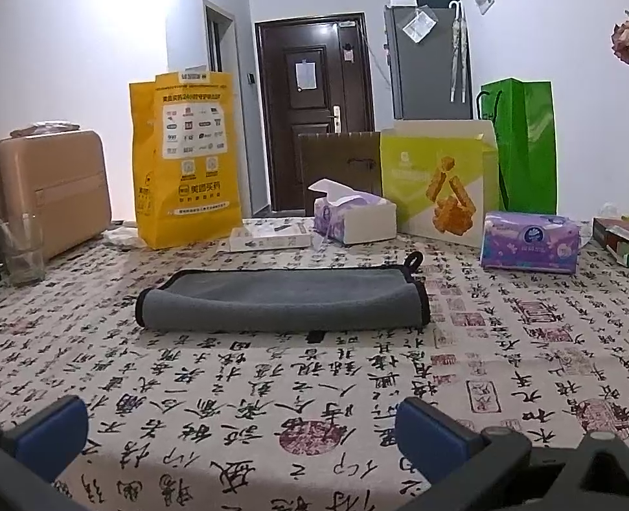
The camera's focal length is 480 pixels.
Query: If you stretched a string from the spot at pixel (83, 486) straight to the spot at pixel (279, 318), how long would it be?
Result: about 9.5 inches
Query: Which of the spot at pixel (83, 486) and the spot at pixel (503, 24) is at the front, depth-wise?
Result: the spot at pixel (83, 486)
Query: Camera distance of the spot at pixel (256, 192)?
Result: about 195.1 inches
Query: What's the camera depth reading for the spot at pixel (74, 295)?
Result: about 23.7 inches
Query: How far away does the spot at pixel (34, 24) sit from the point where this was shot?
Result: about 115.5 inches
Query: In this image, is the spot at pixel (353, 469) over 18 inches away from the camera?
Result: nope
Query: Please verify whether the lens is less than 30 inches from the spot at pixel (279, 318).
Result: yep
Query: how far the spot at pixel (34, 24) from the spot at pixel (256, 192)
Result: about 109.0 inches
